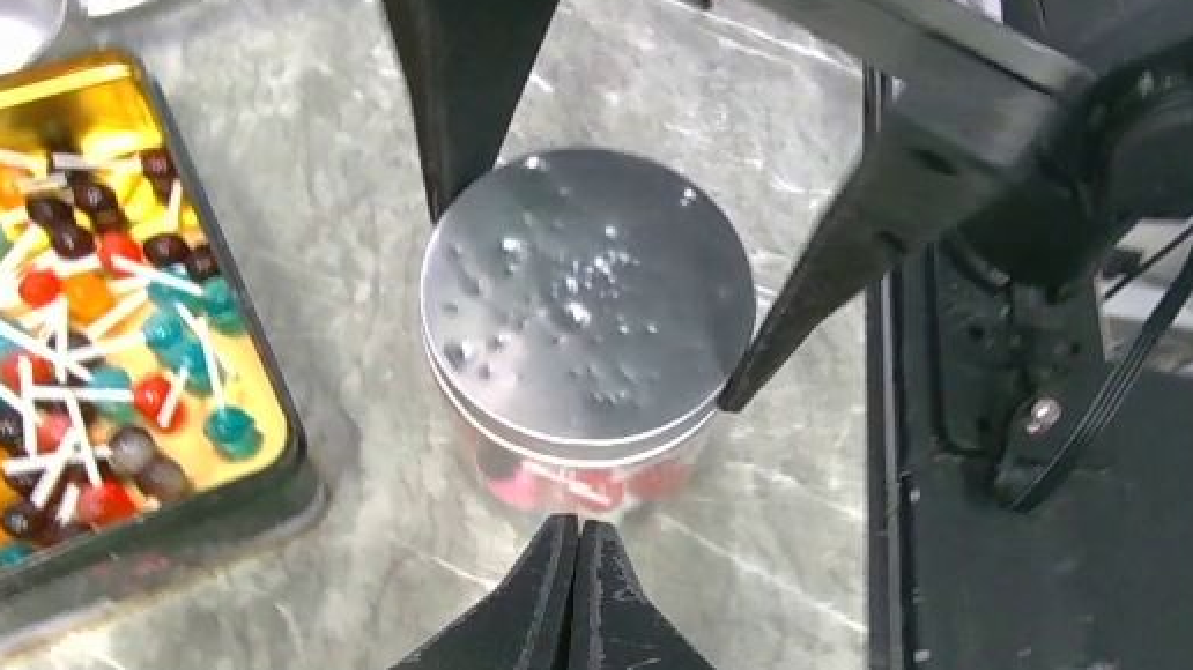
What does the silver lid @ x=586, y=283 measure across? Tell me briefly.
The real-world width of the silver lid @ x=586, y=283 is close to 0.082 metres.
